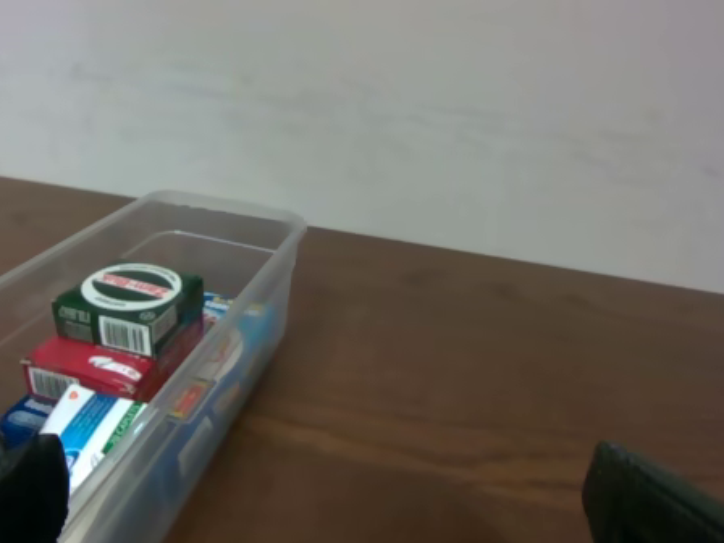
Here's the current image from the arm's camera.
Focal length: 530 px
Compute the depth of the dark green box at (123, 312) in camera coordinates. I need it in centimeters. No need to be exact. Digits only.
27
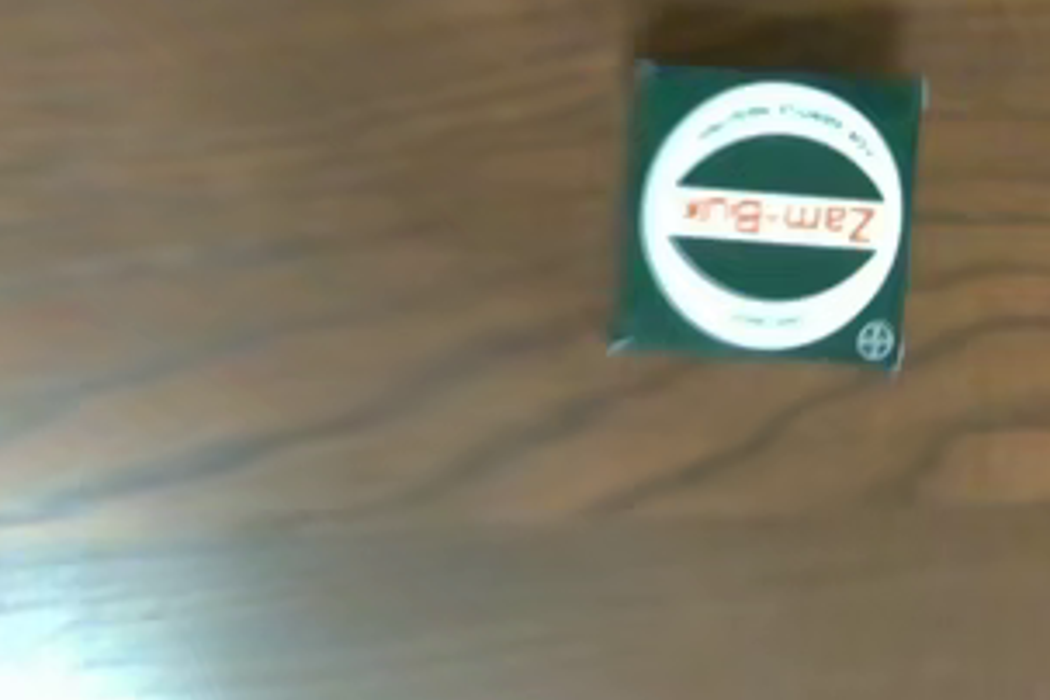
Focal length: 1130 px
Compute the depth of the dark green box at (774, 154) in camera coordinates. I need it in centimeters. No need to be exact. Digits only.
23
